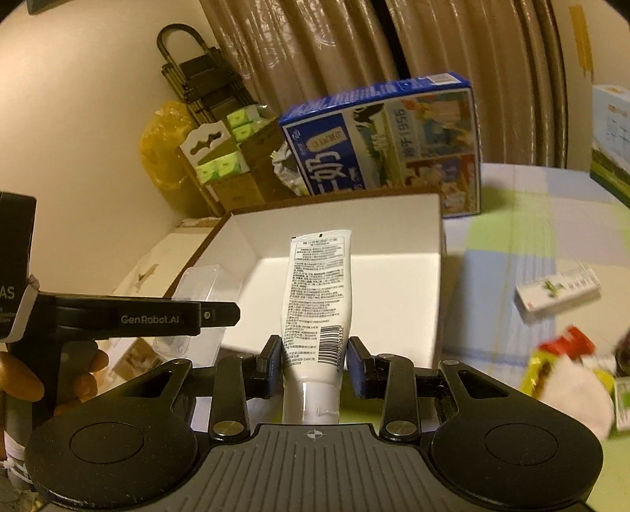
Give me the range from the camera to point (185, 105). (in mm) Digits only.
1331
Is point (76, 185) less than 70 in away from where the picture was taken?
Yes
